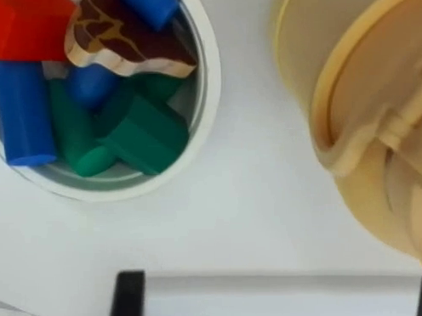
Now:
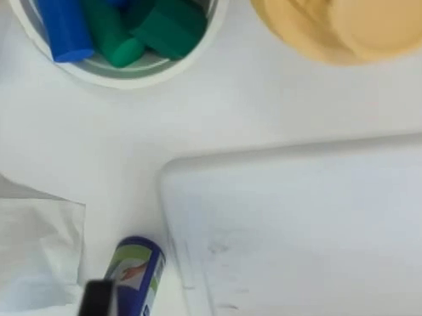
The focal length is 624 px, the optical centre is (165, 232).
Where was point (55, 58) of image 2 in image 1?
[10, 160]
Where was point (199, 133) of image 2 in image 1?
[175, 253]
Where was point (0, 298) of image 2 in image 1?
out of view
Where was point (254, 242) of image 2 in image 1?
out of view
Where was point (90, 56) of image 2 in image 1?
[51, 162]
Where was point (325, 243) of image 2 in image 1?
out of view
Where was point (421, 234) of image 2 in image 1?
out of view
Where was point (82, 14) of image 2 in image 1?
[45, 114]
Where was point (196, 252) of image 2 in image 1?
out of view
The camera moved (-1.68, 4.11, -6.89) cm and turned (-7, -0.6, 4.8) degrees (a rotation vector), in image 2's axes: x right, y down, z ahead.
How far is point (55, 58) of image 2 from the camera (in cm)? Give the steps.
In image 1: (10, 160)
Lens distortion: small
Without the rotation = (10, 160) rotated by (7, 0.6, -4.8) degrees = (5, 95)
Disparity in x = 5 - 55 = -50 px
Pixels from centre = 5 - 165 = -160 px
Depth = (focal length * move right - pixels from centre * move ahead) / disparity = (624 * (-1.68) - (-160) * (-6.89)) / (-50) = (-1048.32 - 1102.4) / (-50) = -2150.72 / (-50) = 43.0 cm
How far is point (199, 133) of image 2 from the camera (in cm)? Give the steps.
In image 1: (175, 253)
Lens distortion: small
Without the rotation = (175, 253) rotated by (7, 0.6, -4.8) degrees = (180, 176)
Disparity in y = 176 - 133 = 43 px
Pixels from centre = 176 - 232 = -56 px
Depth = (focal length * move down - pixels from centre * move ahead) / disparity = (624 * 4.11 - (-56) * (-6.89)) / 43 = (2564.64 - 385.84) / 43 = 2178.8 / 43 = 50.7 cm
